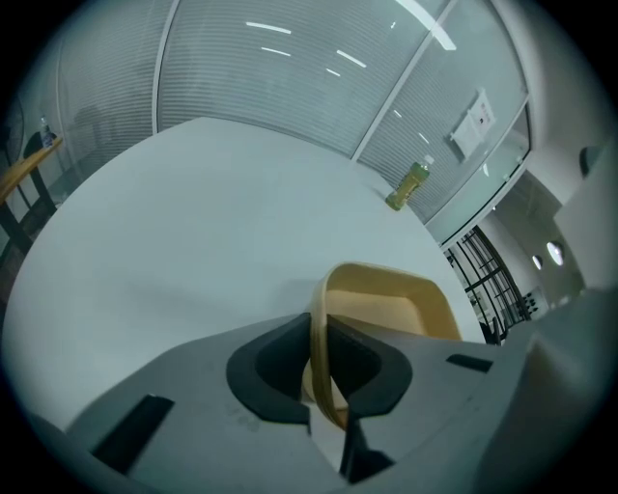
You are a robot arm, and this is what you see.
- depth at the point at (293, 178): 315 mm
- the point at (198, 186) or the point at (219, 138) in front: The point at (198, 186)
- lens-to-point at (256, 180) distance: 258 mm
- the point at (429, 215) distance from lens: 1182 mm
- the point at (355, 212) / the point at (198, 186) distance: 320 mm
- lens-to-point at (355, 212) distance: 333 mm
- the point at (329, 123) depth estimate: 580 mm
